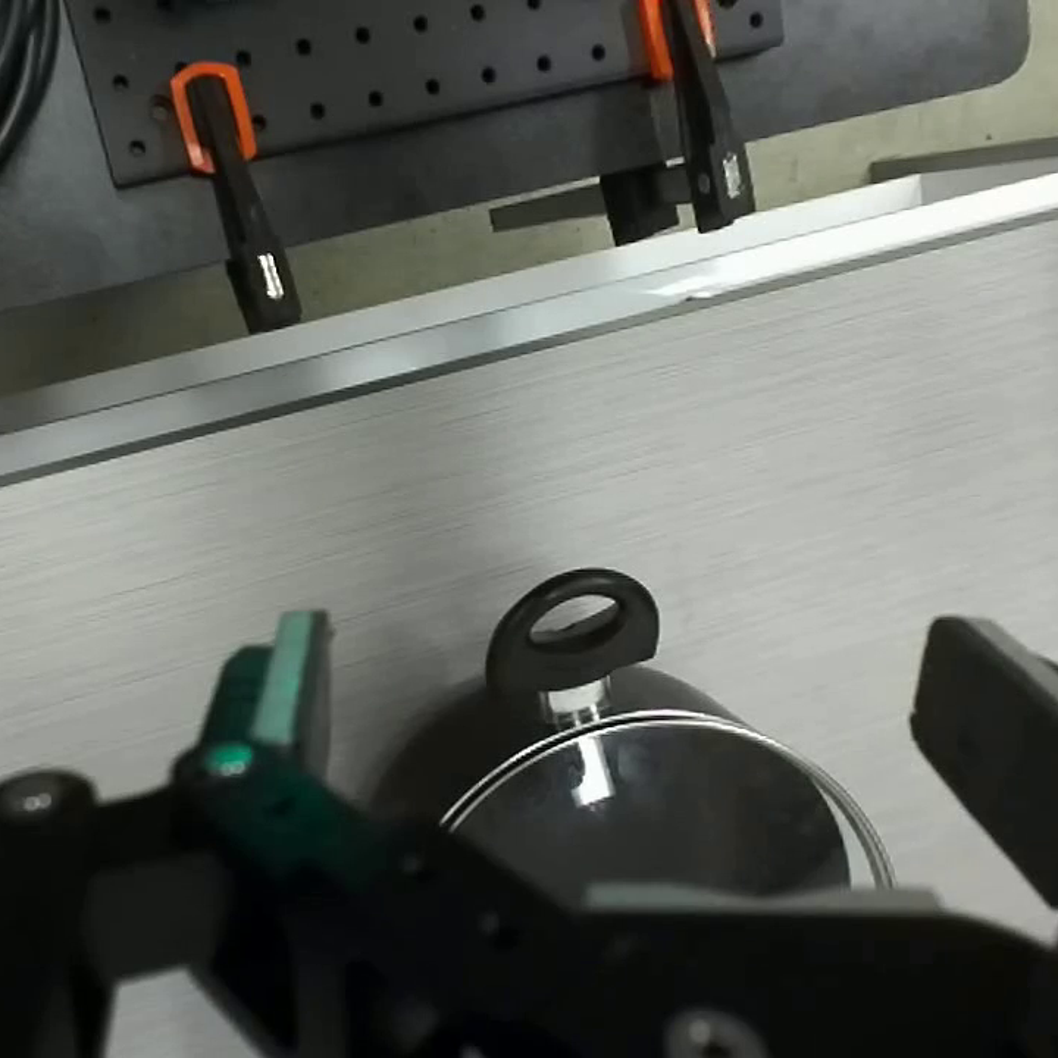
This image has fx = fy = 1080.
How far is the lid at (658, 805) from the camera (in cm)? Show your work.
Physical size ≈ 18.9 cm
Opposite edges: (447, 814), (847, 797)
Apparent size = √((847 - 447)² + (814 - 797)²) = 400 px
Depth = focal length × physical size / apparent size = 1080 × 18.9 / 400 = 51.0 cm
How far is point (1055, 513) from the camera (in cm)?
64.8
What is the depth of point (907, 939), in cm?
9.3
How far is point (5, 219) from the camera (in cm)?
54.9
